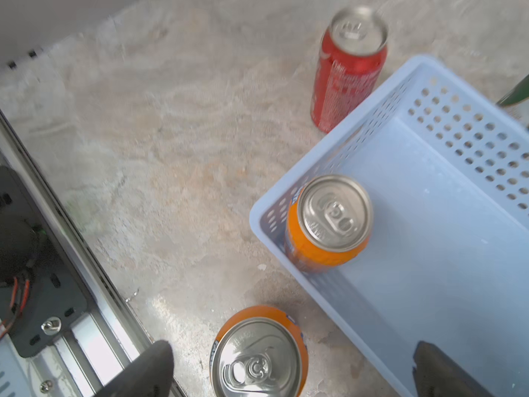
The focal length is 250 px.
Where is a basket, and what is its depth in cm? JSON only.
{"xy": [509, 267], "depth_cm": 28.5}
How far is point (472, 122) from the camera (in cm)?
27.2
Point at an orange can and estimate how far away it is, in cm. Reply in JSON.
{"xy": [329, 222], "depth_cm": 17.5}
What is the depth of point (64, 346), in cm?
25.2
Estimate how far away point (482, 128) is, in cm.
26.8
